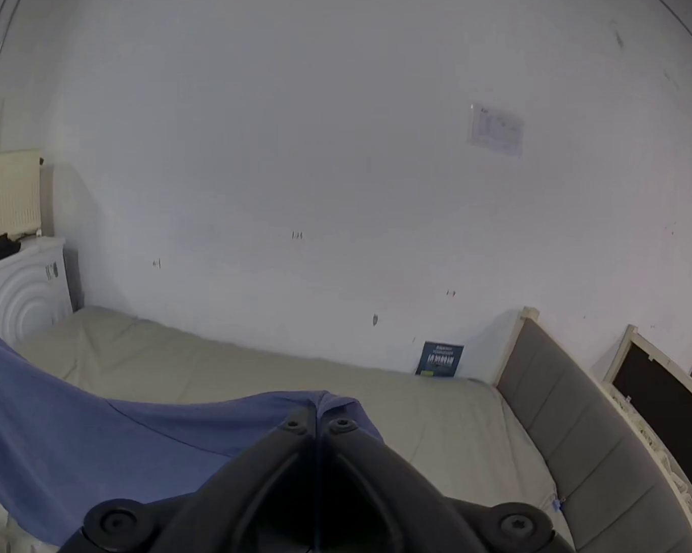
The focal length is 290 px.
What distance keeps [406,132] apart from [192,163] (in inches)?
32.42

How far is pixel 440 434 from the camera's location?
2.526 ft

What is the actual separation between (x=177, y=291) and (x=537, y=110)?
5.526ft

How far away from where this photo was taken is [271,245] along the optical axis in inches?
41.52

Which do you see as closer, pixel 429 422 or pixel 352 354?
pixel 429 422

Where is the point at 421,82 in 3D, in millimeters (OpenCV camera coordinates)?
(283, -695, 864)

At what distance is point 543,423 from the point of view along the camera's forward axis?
689 millimetres

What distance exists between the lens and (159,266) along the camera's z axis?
3.609 feet

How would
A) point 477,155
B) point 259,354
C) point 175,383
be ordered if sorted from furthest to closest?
point 259,354, point 477,155, point 175,383

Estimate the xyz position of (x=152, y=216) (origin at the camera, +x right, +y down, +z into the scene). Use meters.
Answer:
(-0.836, -0.270, 1.046)

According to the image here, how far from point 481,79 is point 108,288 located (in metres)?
1.939

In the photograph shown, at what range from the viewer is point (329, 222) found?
3.364 ft

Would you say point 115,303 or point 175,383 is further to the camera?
point 115,303

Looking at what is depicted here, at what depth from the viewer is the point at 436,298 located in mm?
1084

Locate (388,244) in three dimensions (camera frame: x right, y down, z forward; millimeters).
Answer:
(156, -118, 1037)

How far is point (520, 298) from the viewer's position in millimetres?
1063

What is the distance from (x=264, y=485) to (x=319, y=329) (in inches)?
42.96

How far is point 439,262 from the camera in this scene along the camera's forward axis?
3.428 ft

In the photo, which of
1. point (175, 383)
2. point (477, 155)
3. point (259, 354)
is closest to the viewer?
point (175, 383)

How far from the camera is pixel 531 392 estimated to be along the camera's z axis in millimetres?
810

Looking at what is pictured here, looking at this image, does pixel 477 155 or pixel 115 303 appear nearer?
pixel 477 155

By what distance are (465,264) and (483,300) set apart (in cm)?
17.5

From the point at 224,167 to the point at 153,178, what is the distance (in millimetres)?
356
